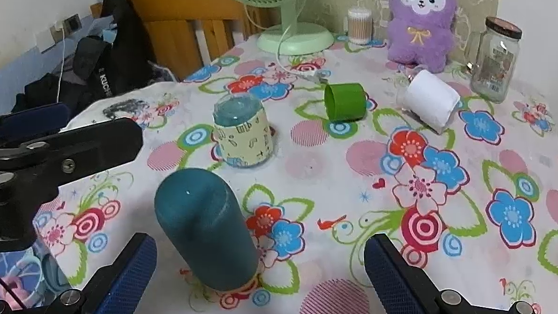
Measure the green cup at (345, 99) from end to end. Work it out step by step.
Actual span ≈ 5.1 cm
Endpoints: (344, 84), (347, 121)
Span in pixels = √((347 − 344)² + (121 − 84)²) = 37 px
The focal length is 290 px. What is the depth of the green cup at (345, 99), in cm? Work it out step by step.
Depth = focal length × actual span ÷ span in pixels = 290 × 5.1 ÷ 37 = 40.0 cm
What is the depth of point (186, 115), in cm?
46.2
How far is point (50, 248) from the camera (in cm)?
29.1
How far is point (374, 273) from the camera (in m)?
0.102
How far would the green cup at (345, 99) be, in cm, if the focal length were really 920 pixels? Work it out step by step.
Depth = focal length × actual span ÷ span in pixels = 920 × 5.1 ÷ 37 = 126.8 cm
